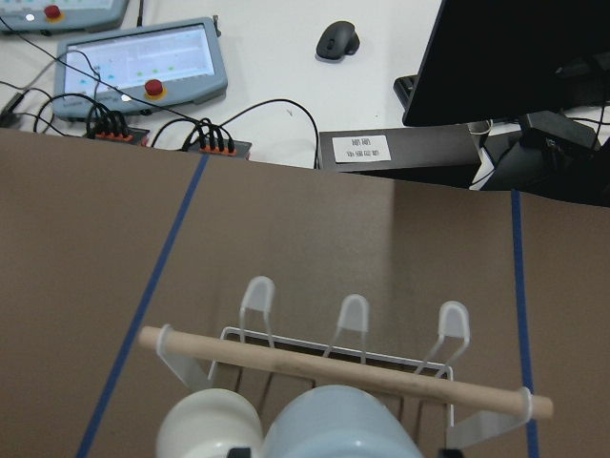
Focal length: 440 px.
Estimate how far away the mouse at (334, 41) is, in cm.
81.6
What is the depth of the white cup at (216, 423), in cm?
25.4
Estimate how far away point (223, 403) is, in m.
0.27
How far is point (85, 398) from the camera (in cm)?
39.3
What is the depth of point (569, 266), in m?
0.49
